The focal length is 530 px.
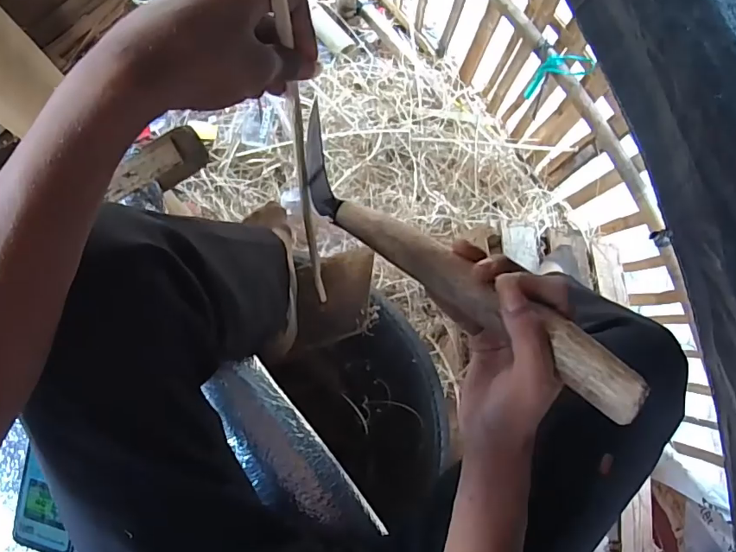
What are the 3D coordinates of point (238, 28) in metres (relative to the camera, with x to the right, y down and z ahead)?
(-0.050, -0.112, 0.215)

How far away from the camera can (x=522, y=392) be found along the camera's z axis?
0.298 metres

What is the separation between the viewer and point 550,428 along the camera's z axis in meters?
0.375

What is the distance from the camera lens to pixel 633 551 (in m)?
0.809

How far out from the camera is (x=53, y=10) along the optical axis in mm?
415

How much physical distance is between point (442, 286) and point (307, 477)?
29.8 centimetres

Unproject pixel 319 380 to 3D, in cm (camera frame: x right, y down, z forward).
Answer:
(-7.4, 16.0, 80.3)

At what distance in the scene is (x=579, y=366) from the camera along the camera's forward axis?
292mm

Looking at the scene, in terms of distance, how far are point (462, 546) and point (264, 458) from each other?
0.257 metres

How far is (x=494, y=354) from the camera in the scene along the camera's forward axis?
1.205 feet

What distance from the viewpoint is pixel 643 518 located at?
2.751ft

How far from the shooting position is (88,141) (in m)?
0.173

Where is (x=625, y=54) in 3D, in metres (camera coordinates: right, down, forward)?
(0.357, -0.295, 0.600)

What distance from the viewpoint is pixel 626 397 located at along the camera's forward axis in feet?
0.899

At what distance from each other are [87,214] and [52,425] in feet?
0.372
